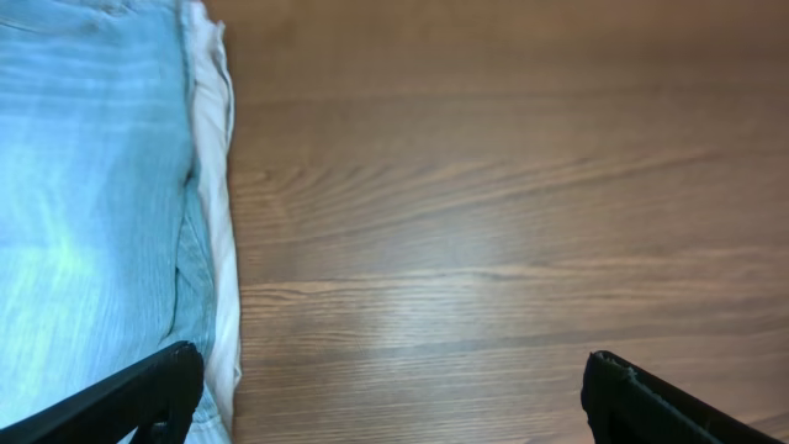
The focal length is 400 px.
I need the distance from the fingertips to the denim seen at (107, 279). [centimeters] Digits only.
36.1
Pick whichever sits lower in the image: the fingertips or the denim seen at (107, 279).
the fingertips
